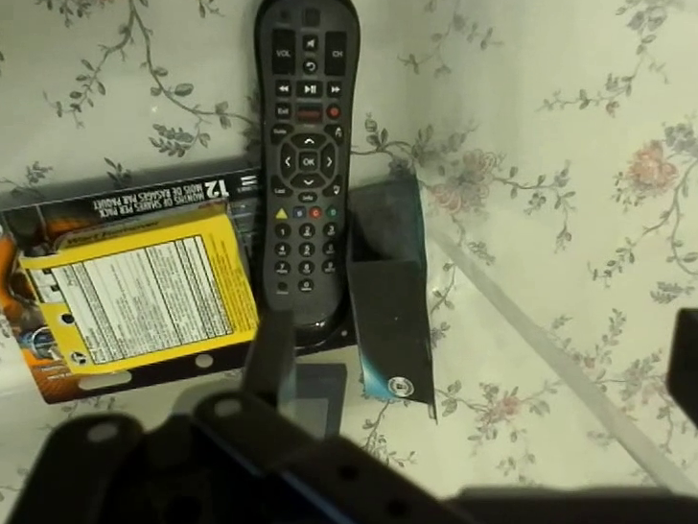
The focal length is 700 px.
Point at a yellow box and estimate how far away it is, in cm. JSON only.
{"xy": [144, 292], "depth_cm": 37.7}
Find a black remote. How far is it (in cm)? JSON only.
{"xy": [306, 33], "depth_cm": 34.0}
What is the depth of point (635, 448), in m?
0.549
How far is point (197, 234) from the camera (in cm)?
36.5
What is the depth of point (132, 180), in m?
0.393
